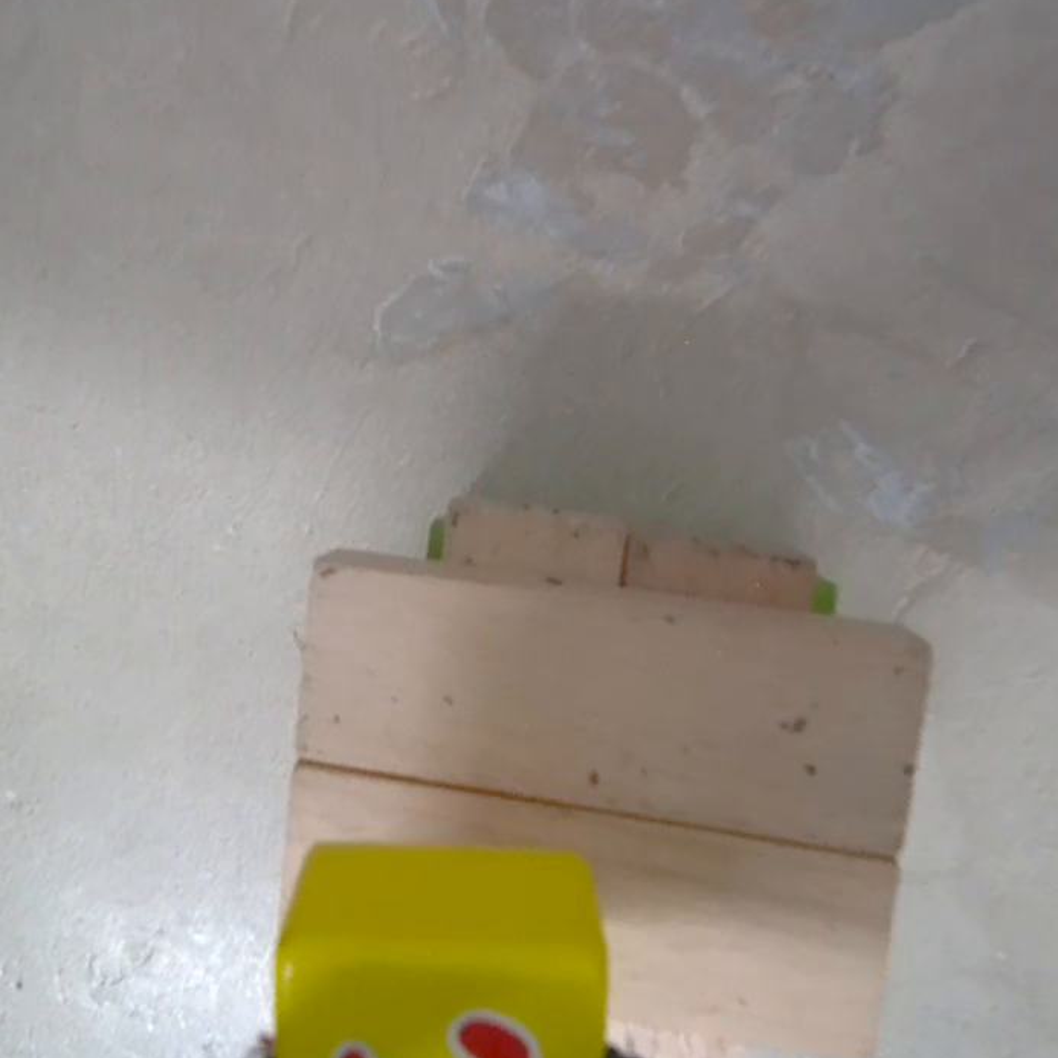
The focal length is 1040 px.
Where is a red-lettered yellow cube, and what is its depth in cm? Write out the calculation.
Position in the image: (435, 1048)
Edges: (276, 1043), (605, 1055)
Apparent size = √((605 - 276)² + (1055 - 1043)²) = 329 px
True size ≈ 2.8 cm
Distance = focal length · true size / apparent size = 1040 · 2.8 / 329 = 8.9 cm
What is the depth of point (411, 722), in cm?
13.0
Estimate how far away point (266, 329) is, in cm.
18.7
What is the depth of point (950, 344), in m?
0.170
